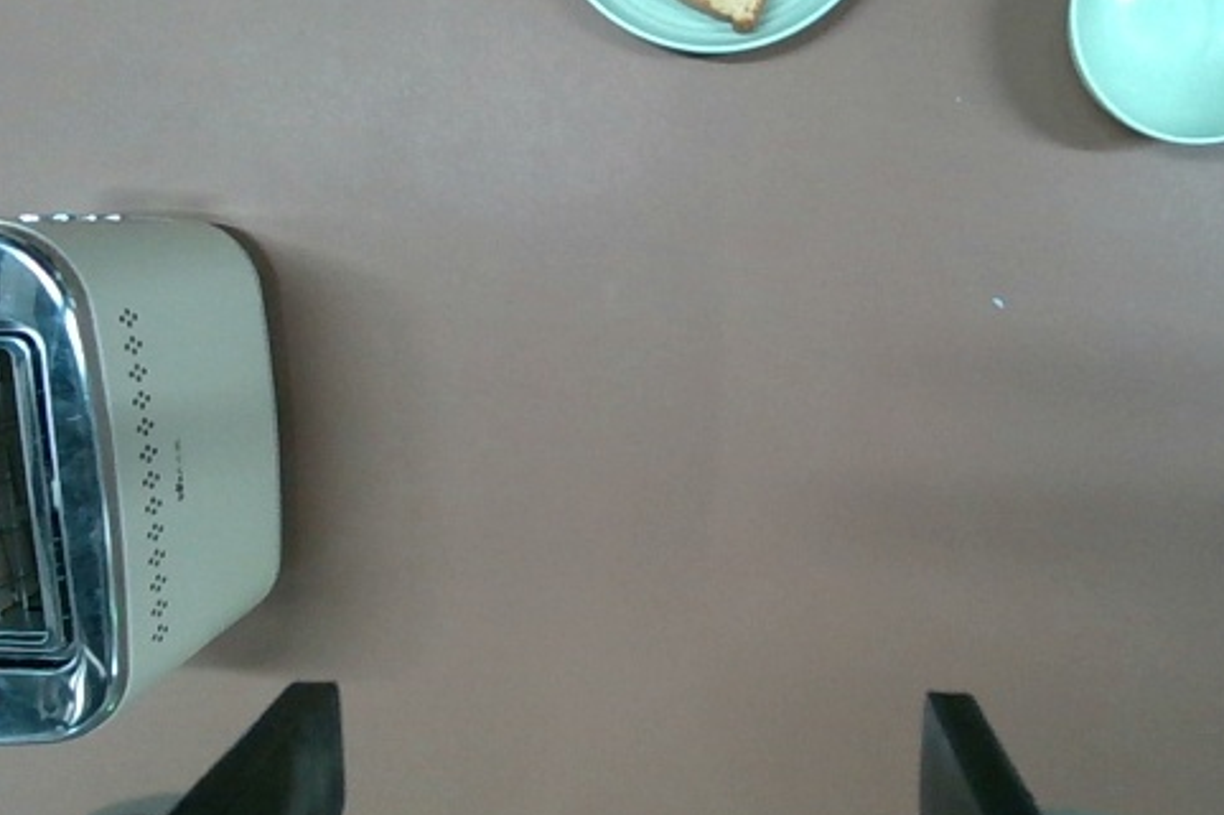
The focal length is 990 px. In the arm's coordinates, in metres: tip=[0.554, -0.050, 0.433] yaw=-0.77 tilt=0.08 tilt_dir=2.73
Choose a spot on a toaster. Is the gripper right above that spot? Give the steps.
Toaster: at (64, 480)
Where the gripper would land: (730, 391)
Error right in the image ≈ -0.302 m
Error up in the image ≈ -0.016 m
Image right, in the arm's axes = (cos(yaw), sin(yaw)) = (cos(-0.77), sin(-0.77)) = (0.718, -0.696)
Image up, in the arm's axes = (-sin(yaw), cos(yaw)) = (0.696, 0.718)
Move = error right × image right + error up × image up = -0.302 × (0.718, -0.696) + (-0.016) × (0.696, 0.718) = (-0.228, 0.199) m
Target = tip + move = (0.554, -0.050) + (-0.228, 0.199) = (0.326, 0.149) m
Distance to move = √((-0.228)² + 0.199²) = 0.303 m
Lined up (within 0.02 m)? 0.303 ≥ 0.02, so no
